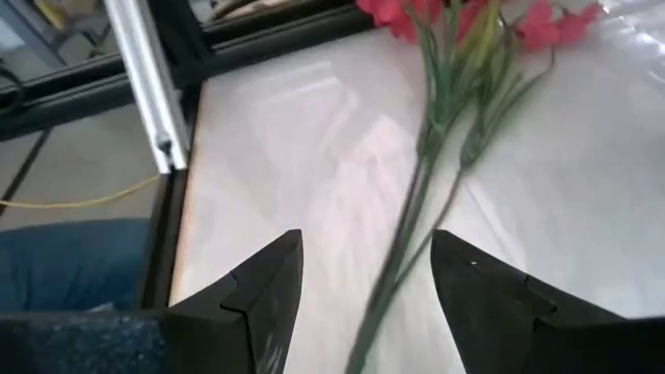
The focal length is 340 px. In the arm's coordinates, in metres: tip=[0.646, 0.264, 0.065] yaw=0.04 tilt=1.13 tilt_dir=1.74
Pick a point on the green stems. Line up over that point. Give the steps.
Green stems: at (400, 244)
Spot straight below the gripper: (390, 304)
Gap right in the image ≈ 0.008 m
Gap up in the image ≈ 0.028 m
Image right, in the arm's axes = (cos(yaw), sin(yaw)) = (cos(0.04), sin(0.04)) = (0.999, 0.040)
Image up, in the arm's axes = (-sin(yaw), cos(yaw)) = (-0.040, 0.999)
Move = gap right · image right + gap up · image up = 0.008 · (0.999, 0.040) + 0.028 · (-0.040, 0.999) = (0.007, 0.028) m
Goal = tip + move = (0.646, 0.264) + (0.007, 0.028) = (0.653, 0.292) m
Length of the move = √(0.007² + 0.028²) = 0.029 m
Lined up to begin with (within 0.02 m)? 0.029 ≥ 0.02, so no
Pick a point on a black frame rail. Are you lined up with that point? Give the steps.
Black frame rail: at (104, 96)
Spot straight below the gripper: (390, 304)
Gap right in the image ≈ -0.237 m
Gap up in the image ≈ 0.211 m
Image right, in the arm's axes = (cos(yaw), sin(yaw)) = (cos(0.04), sin(0.04)) = (0.999, 0.040)
Image up, in the arm's axes = (-sin(yaw), cos(yaw)) = (-0.040, 0.999)
Move = gap right · image right + gap up · image up = -0.237 · (0.999, 0.040) + 0.211 · (-0.040, 0.999) = (-0.245, 0.201) m
Goal = tip + move = (0.646, 0.264) + (-0.245, 0.201) = (0.401, 0.465) m
Length of the move = √((-0.245)² + 0.201²) = 0.317 m
Lined up (within 0.02 m)? 0.317 ≥ 0.02, so no
